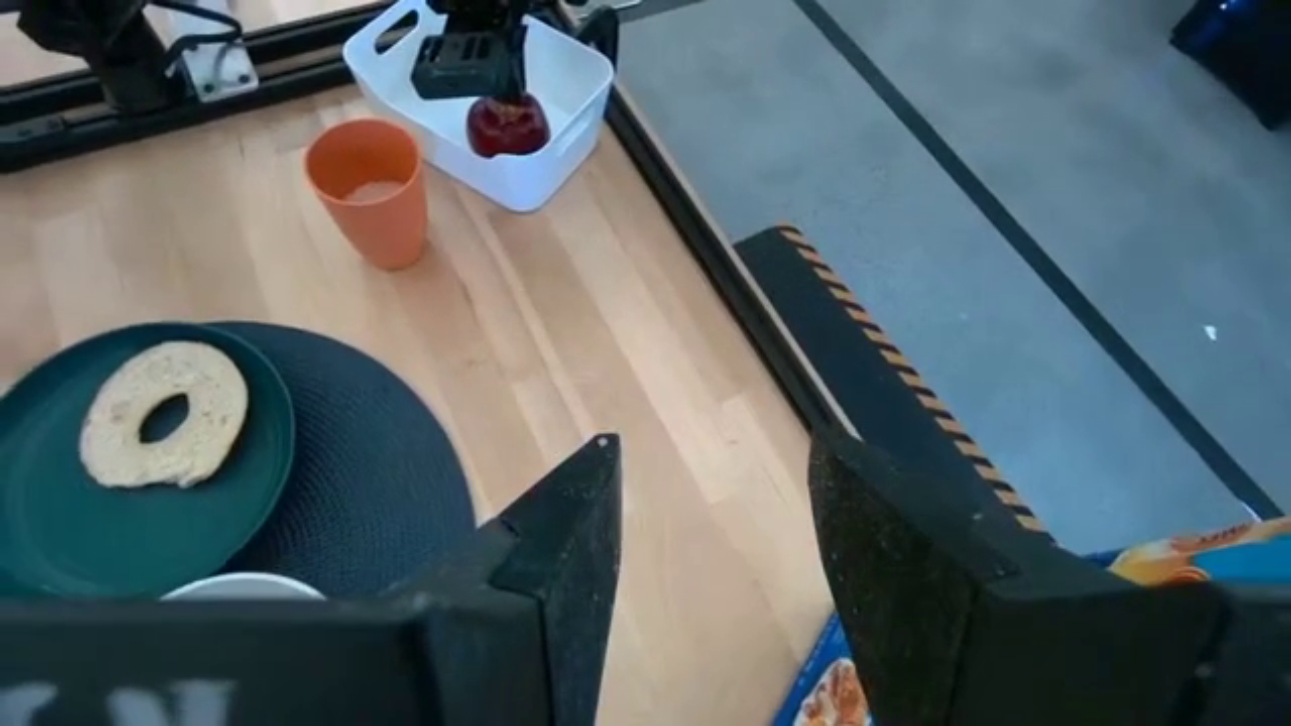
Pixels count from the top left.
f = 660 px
Laying a cloth over one half of the frame, left or right, which half leaves the cup covered?
Left.

What sign is the teal plate near 95,541's horizontal offset from centre if rightward counts as positive, positive or negative?
Negative.

